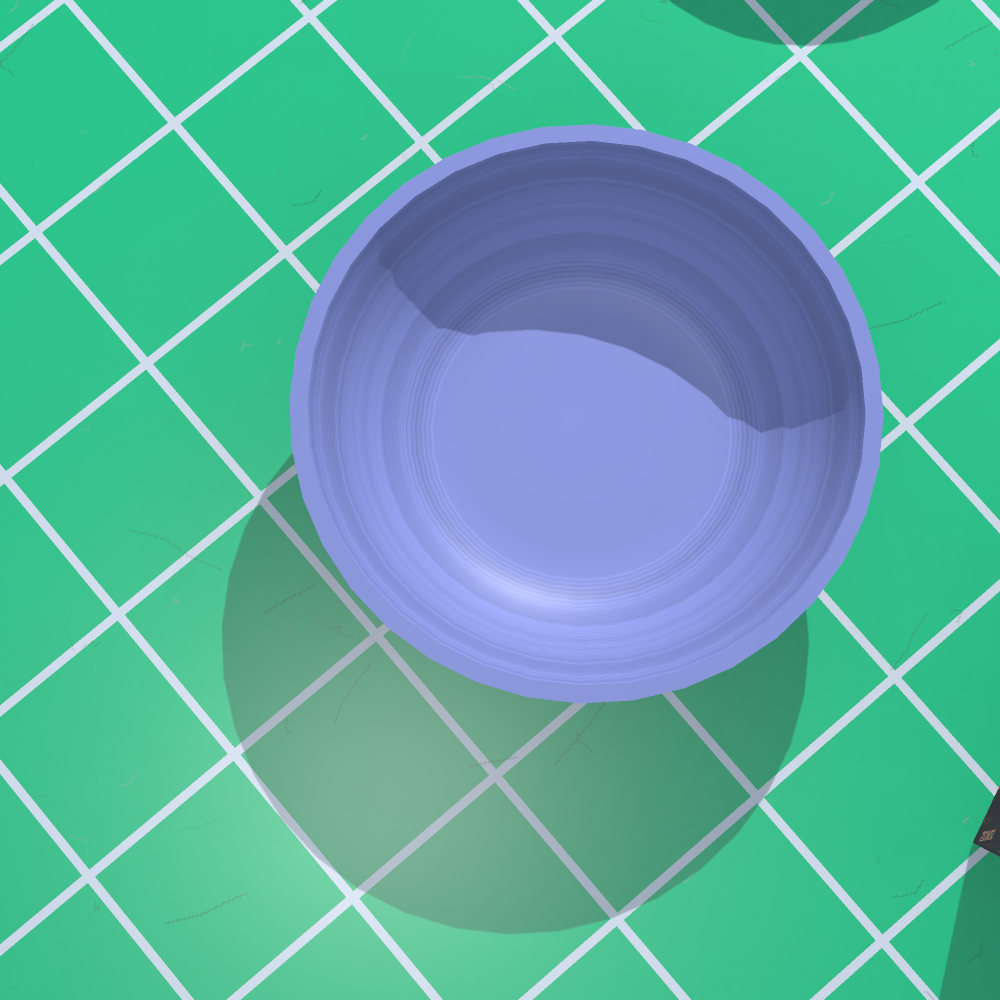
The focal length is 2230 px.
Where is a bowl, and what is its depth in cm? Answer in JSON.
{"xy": [586, 413], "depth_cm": 39.5}
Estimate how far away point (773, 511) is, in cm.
38.7
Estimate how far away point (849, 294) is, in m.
0.380
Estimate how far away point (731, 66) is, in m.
0.412
